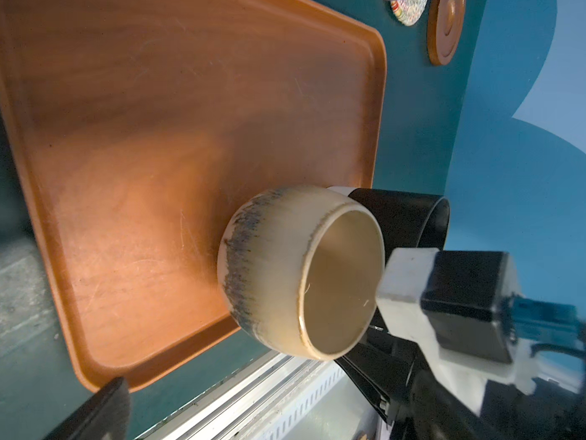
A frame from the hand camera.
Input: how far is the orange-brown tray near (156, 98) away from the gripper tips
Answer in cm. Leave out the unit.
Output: 14
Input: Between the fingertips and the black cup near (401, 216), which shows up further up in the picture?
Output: the black cup near (401, 216)
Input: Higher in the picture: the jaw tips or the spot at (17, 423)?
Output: the jaw tips
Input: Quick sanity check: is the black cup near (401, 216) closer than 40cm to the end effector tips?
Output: yes
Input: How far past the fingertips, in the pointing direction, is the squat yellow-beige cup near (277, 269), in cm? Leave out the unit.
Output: 6
